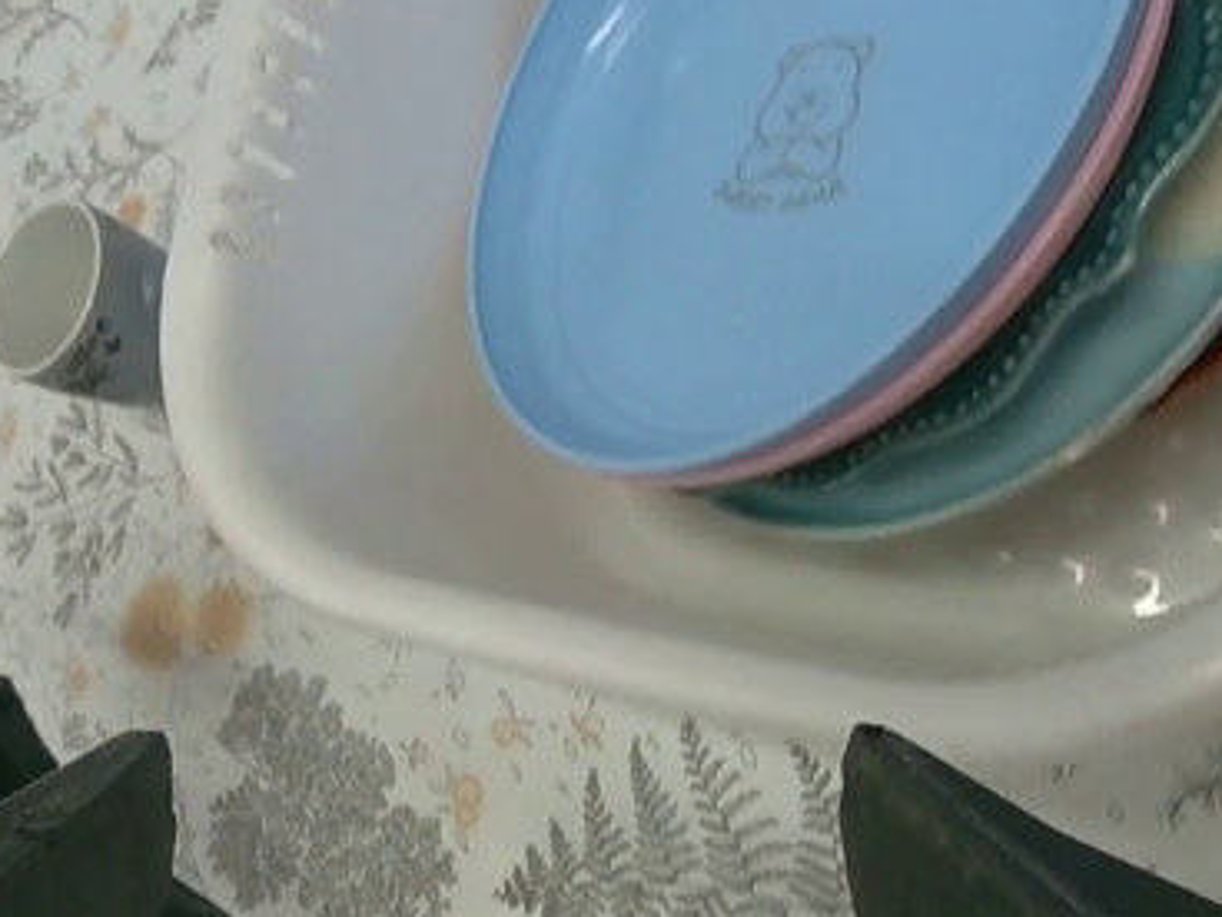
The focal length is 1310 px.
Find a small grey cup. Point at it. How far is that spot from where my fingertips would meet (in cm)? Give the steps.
Where the fingertips would meet: at (506, 761), depth ≈ 14.9 cm
Small grey cup: at (71, 300), depth ≈ 47.4 cm
Ahead = object depth - fingertip depth = 47.4 - 14.9 = 32.5 cm
Right of the fingertips ≈ -16.2 cm
Down from the fingertips ≈ -12.5 cm
Total distance = √(ahead² + right² + down²) = √(32.5² + (-16.2)² + (-12.5)²) = 38.4 cm
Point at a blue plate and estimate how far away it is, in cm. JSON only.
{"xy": [818, 94], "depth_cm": 31.1}
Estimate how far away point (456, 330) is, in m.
0.38
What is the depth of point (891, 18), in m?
0.30
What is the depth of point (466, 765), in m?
0.43
